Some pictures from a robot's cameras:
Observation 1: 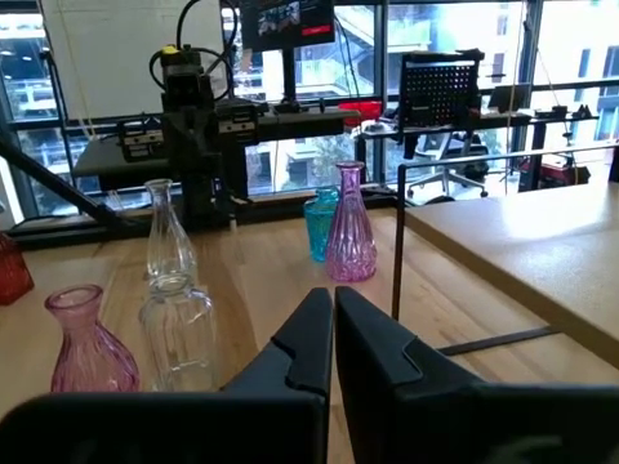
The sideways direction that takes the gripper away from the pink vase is right.
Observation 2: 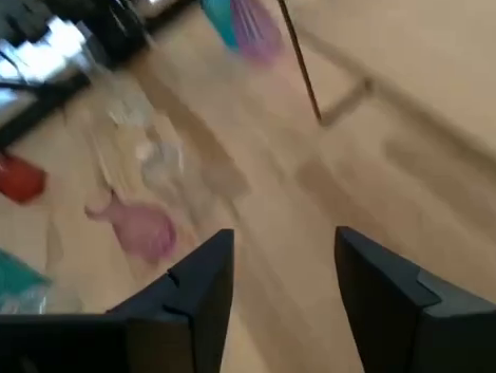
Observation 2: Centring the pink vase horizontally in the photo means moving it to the right.
